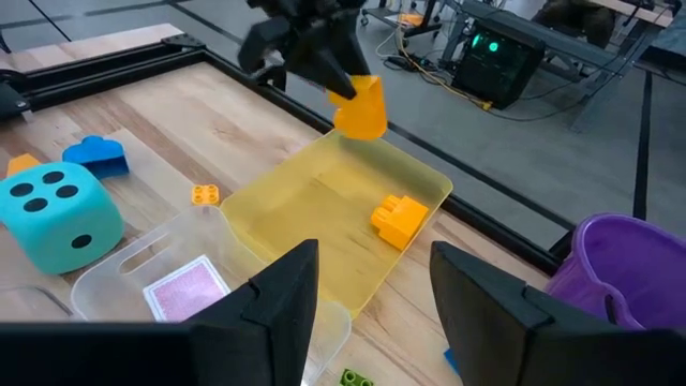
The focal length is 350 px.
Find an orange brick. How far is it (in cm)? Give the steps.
Pixel: (360, 107)
Endpoints: (353, 77), (363, 139)
Span in the image = √((363 − 353)² + (139 − 77)²) = 63 px
True span ≈ 6.9 cm
Depth = focal length × true span / span in the image = 350 × 6.9 / 63 = 38.3 cm
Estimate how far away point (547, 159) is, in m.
2.352
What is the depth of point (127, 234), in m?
0.397
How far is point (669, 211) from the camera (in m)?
2.177
